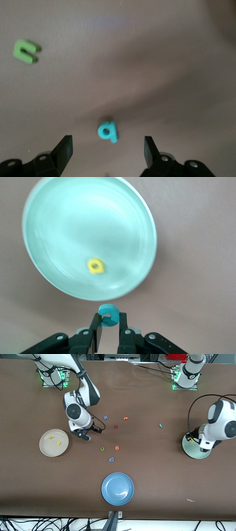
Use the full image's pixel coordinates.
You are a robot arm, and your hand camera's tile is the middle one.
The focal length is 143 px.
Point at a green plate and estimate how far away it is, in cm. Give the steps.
Position in the image: (143, 224)
Edge pixels: (24, 239), (156, 239)
Apparent size = 156 - 24 = 132 px
Physical size: about 19.6 cm
Distance from the camera = focal length * physical size / apparent size = 143 * 19.6 / 132 = 21.2 cm
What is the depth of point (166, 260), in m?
0.239
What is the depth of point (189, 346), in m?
0.312
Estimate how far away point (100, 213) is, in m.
0.214
